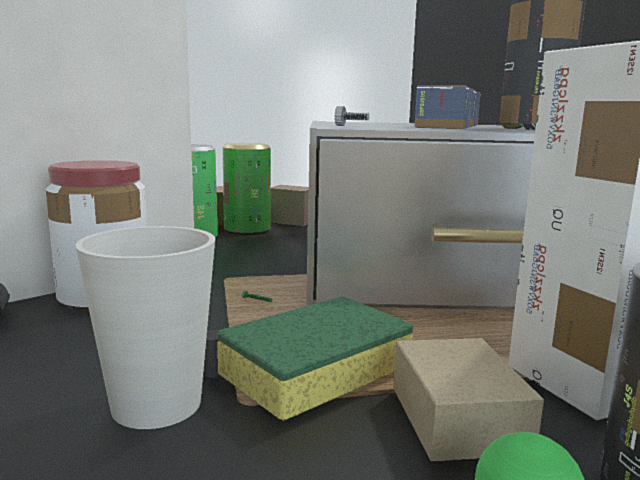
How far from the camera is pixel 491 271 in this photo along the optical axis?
1.477 feet

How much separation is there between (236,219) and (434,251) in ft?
1.160

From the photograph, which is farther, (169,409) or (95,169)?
(95,169)

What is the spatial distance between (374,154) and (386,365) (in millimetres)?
171

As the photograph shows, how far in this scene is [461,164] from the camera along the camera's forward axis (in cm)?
42.9

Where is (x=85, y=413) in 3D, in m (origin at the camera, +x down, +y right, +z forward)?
(0.098, -0.133, 0.303)

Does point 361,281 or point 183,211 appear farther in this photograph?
point 183,211

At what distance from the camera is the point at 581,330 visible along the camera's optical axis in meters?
0.307

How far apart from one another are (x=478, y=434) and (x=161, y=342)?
0.543 ft

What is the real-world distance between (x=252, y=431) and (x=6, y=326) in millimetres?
248

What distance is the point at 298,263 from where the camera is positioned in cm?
60.8

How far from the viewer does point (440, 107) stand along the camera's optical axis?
1.685 feet

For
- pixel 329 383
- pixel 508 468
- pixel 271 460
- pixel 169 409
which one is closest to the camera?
pixel 508 468

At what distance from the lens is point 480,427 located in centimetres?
26.2

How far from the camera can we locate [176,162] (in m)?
0.559

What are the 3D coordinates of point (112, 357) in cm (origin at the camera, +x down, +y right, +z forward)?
(6.1, -10.8, 27.8)

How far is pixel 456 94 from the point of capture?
1.661ft

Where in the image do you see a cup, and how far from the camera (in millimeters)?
(149, 318), 268 millimeters
